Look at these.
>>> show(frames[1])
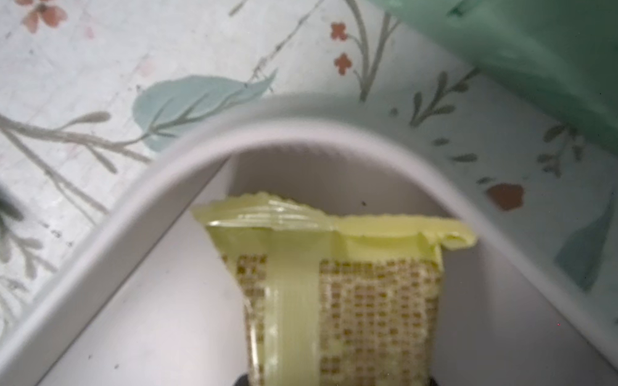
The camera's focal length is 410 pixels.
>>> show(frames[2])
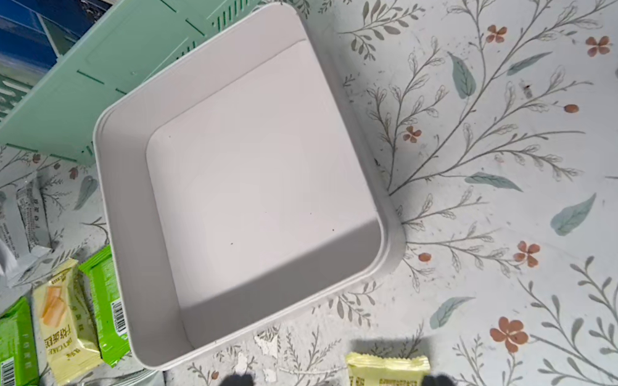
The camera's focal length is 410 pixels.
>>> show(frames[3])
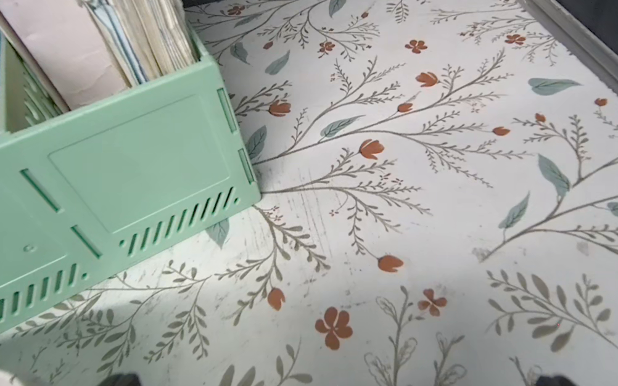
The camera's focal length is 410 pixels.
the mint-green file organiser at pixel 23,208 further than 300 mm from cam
nope
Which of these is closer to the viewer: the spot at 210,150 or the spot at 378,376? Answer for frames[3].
spot at 378,376
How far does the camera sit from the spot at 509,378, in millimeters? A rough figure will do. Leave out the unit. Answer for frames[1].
98
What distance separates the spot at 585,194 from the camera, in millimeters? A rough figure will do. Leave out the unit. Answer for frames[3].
217
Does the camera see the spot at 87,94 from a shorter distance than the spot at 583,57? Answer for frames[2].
nope
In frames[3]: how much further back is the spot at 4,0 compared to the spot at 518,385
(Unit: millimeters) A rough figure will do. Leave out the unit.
27
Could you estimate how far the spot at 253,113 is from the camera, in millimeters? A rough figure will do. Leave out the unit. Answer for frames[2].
342
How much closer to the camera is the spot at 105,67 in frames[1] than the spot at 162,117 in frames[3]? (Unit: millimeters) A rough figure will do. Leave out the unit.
88
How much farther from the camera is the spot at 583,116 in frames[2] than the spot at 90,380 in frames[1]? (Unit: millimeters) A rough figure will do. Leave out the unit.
145
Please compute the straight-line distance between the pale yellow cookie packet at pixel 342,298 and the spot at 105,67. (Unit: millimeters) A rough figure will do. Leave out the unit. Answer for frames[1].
73
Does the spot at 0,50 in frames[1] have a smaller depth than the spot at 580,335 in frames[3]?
yep
